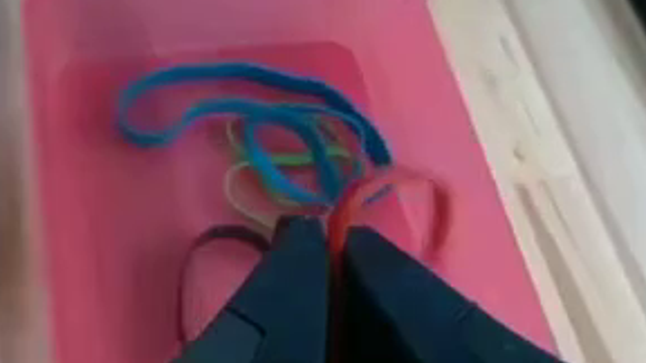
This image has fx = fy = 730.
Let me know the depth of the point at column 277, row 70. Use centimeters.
37.5
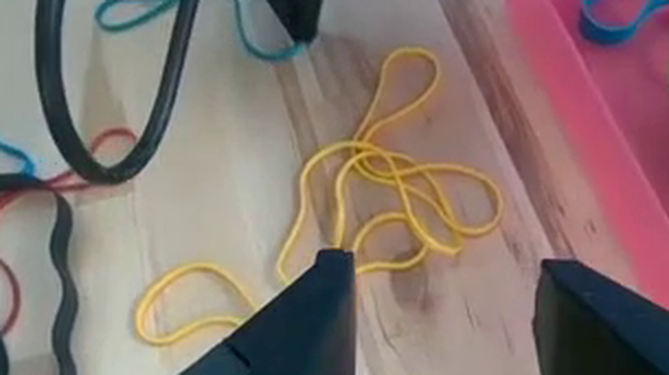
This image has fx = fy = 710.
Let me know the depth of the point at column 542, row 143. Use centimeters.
33.9
